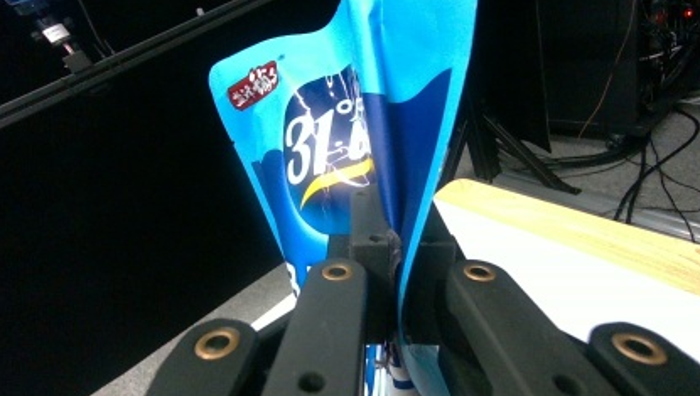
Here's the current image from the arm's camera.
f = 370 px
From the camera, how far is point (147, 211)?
Roughly 105.5 centimetres.

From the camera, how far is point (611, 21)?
Roughly 111.9 centimetres.

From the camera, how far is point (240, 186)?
Roughly 115.6 centimetres.

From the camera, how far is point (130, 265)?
Roughly 109.2 centimetres.

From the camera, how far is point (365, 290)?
Roughly 6.8 centimetres.

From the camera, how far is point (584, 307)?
Roughly 33.3 centimetres.

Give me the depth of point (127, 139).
Roughly 95.4 centimetres.

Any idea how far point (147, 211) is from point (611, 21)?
Roughly 150.8 centimetres.

